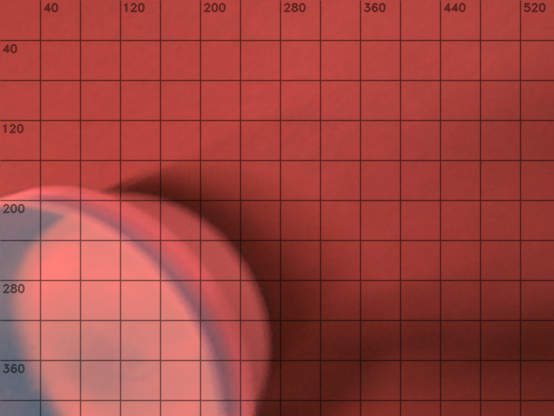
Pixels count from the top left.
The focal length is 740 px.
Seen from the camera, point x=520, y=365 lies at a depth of 23.0 centimetres.
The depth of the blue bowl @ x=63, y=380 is 27.4 centimetres.
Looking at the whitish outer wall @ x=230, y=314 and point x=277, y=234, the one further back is point x=277, y=234.
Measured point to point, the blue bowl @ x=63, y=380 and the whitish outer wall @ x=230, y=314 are 9.5 centimetres apart.
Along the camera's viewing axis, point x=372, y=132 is 23.2 centimetres out.
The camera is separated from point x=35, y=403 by 26.9 centimetres.
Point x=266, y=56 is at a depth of 23.9 centimetres.
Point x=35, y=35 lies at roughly 26.8 centimetres from the camera.
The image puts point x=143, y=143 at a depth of 26.1 centimetres.
